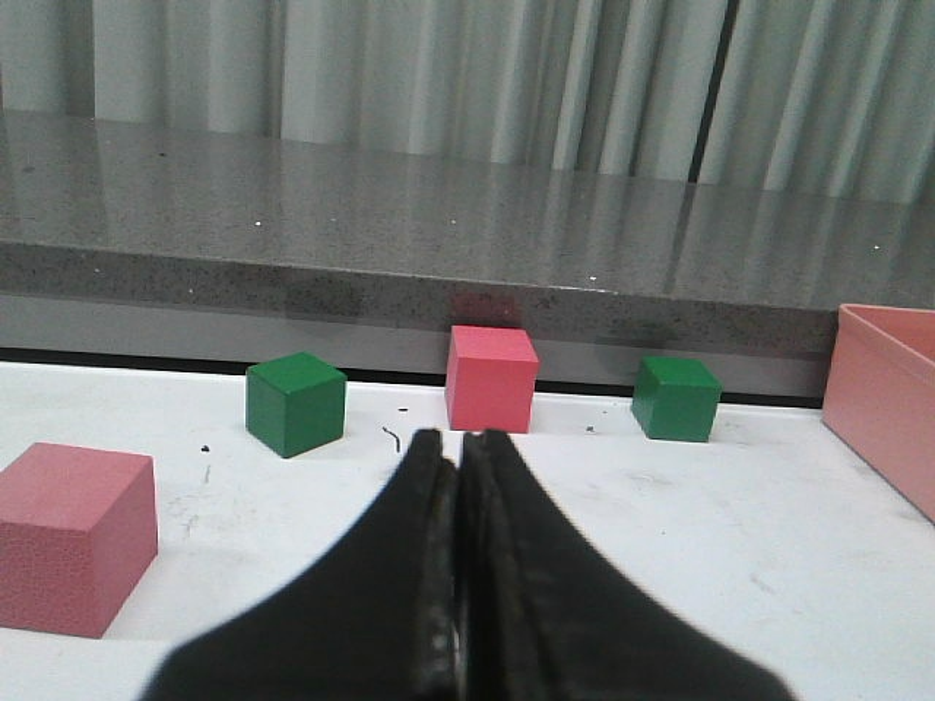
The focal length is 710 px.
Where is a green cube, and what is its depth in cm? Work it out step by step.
Position in the image: (297, 393)
Opposite edges: (295, 354), (295, 453)
Size in the image = 453 - 354 = 99 px
True size: about 6.8 cm
Distance = focal length * true size / size in the image = 710 * 6.8 / 99 = 48.8 cm
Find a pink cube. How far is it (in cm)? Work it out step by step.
Position in the image: (76, 504)
Opposite edges: (78, 449), (78, 634)
Size in the image = 634 - 449 = 185 px
True size: about 8.4 cm
Distance = focal length * true size / size in the image = 710 * 8.4 / 185 = 32.2 cm
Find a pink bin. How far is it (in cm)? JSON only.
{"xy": [881, 380], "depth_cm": 53.3}
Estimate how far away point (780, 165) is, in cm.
119.6
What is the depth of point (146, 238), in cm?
56.1
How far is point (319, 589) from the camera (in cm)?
7.1
